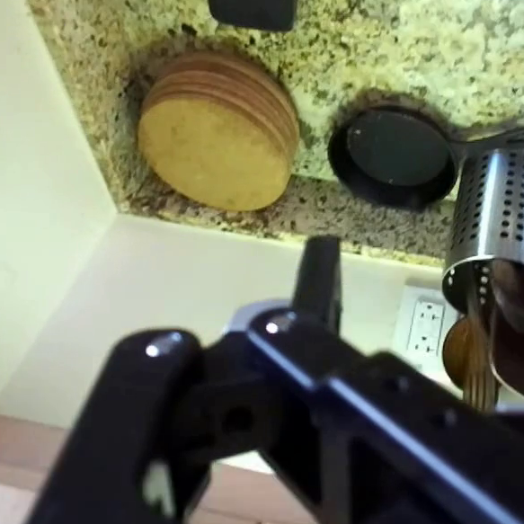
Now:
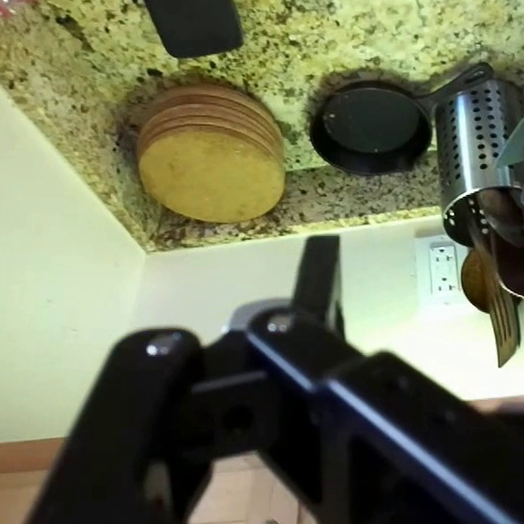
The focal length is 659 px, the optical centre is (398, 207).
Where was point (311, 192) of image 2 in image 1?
[310, 203]
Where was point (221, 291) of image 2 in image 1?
[189, 277]
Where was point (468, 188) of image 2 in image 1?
[480, 252]
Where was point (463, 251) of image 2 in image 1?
[452, 314]
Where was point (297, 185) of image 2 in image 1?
[297, 191]
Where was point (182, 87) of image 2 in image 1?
[213, 54]
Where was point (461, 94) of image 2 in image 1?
[498, 152]
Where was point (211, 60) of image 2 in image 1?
[252, 36]
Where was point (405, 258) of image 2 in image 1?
[389, 303]
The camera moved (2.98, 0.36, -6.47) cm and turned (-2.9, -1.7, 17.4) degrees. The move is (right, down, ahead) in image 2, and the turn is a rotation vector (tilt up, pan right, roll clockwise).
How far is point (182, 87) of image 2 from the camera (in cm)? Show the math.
In image 1: (213, 54)
Lens distortion: small
With the camera's turn undone = (213, 54) rotated by (2.9, 1.7, -17.4) degrees = (190, 80)
Parallax in x = 190 - 182 = 8 px, too small to triangulate
Depth by eye ≈ 81.2 cm
